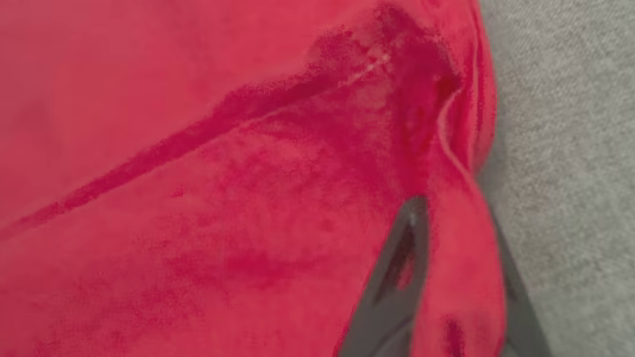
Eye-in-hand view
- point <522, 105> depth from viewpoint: 11 centimeters
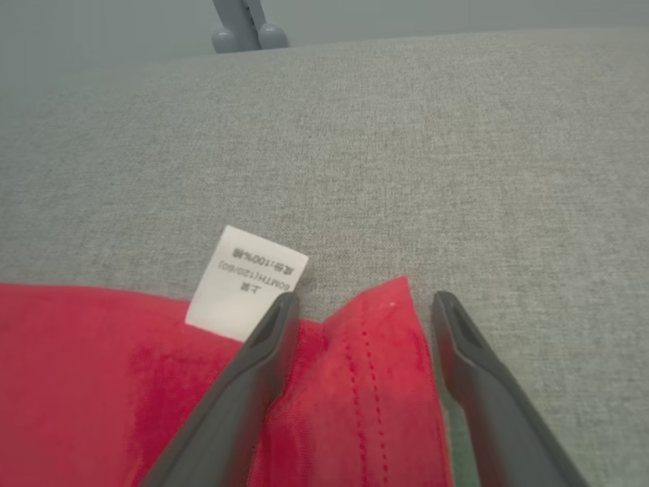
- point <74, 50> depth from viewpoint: 57 centimeters
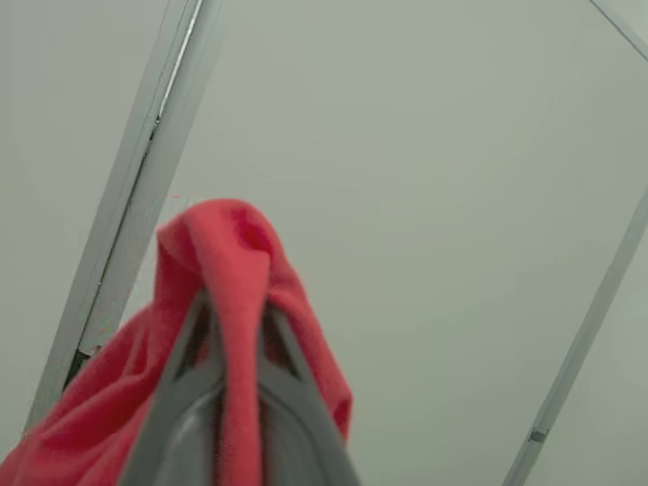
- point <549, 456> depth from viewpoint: 119 centimeters
